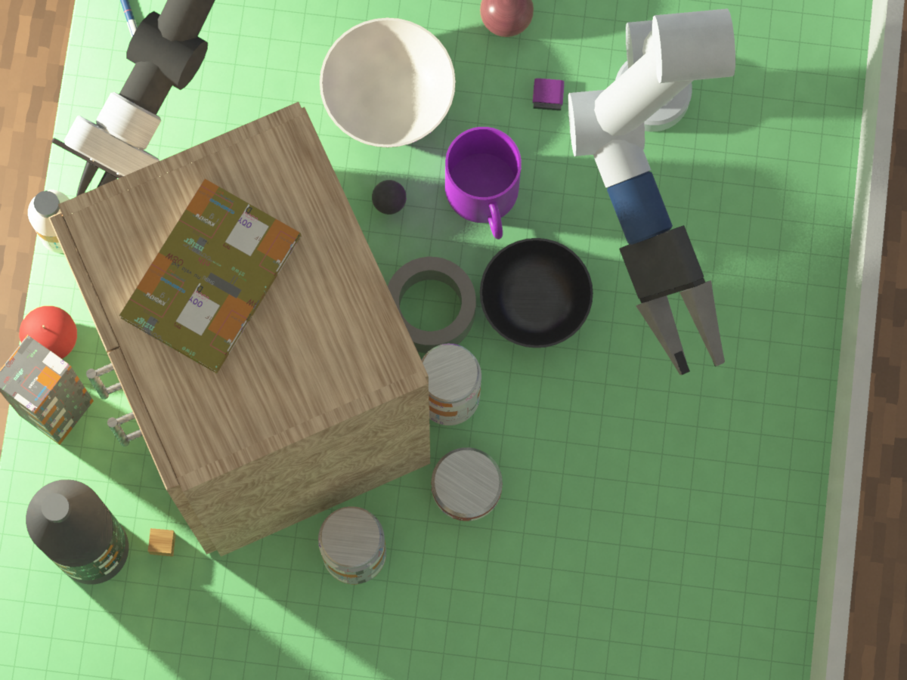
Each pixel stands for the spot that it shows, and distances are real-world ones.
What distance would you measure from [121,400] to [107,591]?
0.232m

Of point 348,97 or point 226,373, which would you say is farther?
point 348,97

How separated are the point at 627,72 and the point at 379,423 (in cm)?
48.2

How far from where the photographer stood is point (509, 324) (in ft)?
10.502

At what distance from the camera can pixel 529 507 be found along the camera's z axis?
316.3 cm

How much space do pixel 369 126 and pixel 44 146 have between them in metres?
0.865

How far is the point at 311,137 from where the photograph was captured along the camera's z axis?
2.770 m

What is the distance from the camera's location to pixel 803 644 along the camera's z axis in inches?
123.16

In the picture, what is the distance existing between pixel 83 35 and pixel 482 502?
0.777 metres

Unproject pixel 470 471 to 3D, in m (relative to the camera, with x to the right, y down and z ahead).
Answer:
(0.020, 0.157, 3.137)

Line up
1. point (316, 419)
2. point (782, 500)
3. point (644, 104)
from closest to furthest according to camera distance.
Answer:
point (316, 419) → point (644, 104) → point (782, 500)

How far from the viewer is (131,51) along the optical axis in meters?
2.964

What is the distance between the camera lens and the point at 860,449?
9.972 ft

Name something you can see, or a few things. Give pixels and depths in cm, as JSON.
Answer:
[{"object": "ball", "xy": [506, 16], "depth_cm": 323.5}, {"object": "jar", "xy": [452, 384], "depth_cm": 305.5}]

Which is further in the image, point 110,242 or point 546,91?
point 546,91

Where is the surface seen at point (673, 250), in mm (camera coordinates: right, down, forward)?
(248, -101, 2965)

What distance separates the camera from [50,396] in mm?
2995

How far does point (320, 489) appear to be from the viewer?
301.5cm
